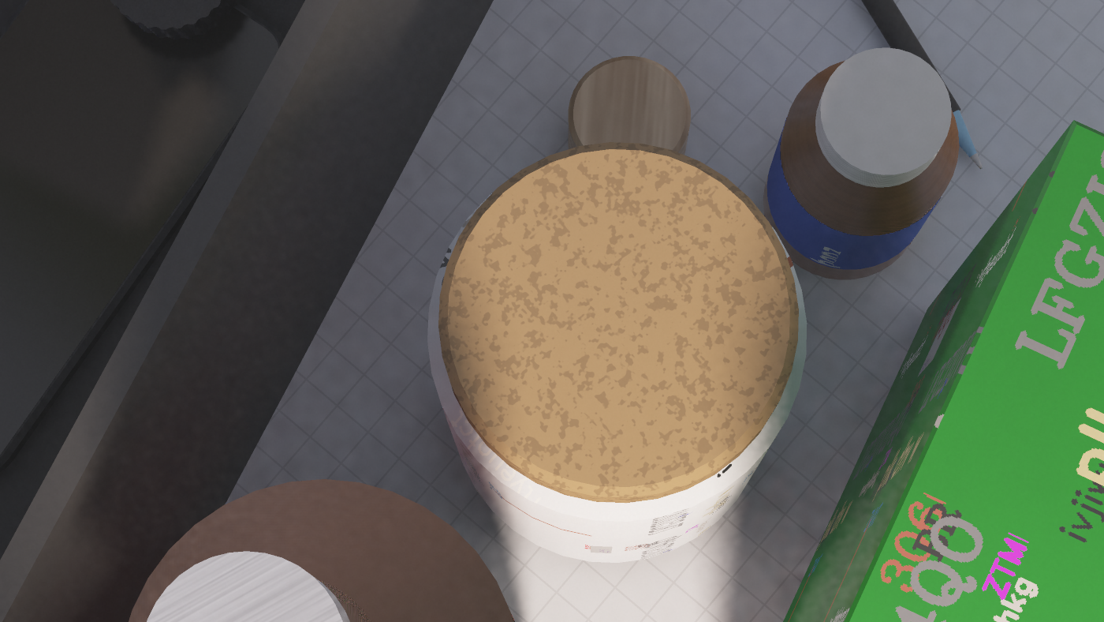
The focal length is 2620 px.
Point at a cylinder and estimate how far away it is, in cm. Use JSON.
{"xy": [629, 106], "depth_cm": 67.0}
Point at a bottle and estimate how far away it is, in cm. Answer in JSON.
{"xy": [861, 163], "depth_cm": 59.7}
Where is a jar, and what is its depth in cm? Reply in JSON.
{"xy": [615, 348], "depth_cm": 54.7}
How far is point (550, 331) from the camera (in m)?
0.547
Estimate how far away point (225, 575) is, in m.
0.379
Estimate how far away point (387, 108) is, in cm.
63.5
